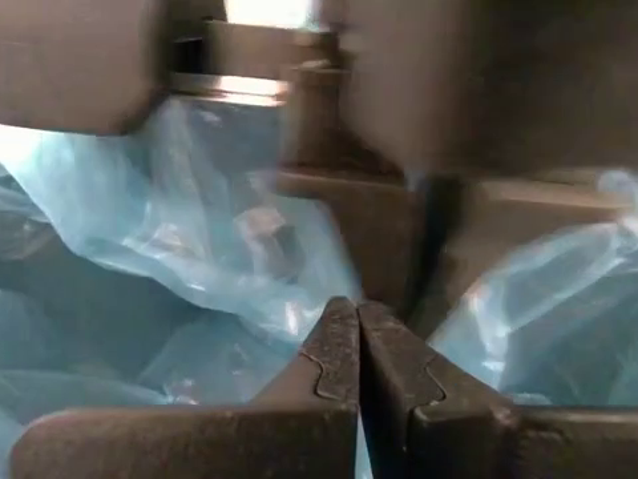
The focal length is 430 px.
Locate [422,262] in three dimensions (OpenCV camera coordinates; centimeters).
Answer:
(2.4, 0.6, 10.2)

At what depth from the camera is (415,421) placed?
6.1 centimetres

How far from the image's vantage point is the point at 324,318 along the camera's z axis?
0.090 meters

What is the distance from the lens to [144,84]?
7.0 cm

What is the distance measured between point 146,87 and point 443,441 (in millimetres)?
69

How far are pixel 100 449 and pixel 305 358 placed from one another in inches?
1.54

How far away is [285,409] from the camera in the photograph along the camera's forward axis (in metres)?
0.035

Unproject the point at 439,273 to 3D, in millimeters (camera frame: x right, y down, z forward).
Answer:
(29, 8, 102)

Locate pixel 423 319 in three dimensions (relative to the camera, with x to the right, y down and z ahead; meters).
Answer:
(0.027, 0.021, 0.111)

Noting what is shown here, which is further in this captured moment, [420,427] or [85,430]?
[420,427]

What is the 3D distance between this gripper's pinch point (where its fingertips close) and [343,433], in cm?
7.5

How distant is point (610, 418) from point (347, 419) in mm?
22

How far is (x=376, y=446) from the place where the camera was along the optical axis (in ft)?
0.269

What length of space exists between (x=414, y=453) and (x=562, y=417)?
33 mm

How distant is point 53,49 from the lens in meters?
0.071

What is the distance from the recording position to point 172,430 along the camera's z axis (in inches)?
1.37

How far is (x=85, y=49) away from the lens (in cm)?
7.0

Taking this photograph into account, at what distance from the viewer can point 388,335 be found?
0.267 feet

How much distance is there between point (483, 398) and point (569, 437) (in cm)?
2.4

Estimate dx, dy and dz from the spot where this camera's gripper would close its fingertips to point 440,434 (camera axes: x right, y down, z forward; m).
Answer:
(0.004, 0.004, -0.056)
